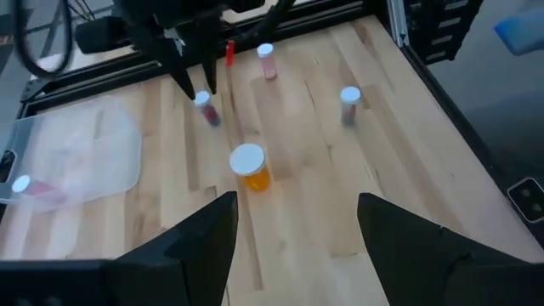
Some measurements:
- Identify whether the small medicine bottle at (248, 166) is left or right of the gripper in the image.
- left
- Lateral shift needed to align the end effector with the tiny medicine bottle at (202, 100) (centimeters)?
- 12 cm left
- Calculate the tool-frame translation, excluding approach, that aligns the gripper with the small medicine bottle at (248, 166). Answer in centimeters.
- 4 cm left / 7 cm down
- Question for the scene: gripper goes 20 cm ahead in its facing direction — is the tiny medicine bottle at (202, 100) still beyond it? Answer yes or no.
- yes
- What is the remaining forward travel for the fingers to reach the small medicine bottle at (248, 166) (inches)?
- approximately 9 in
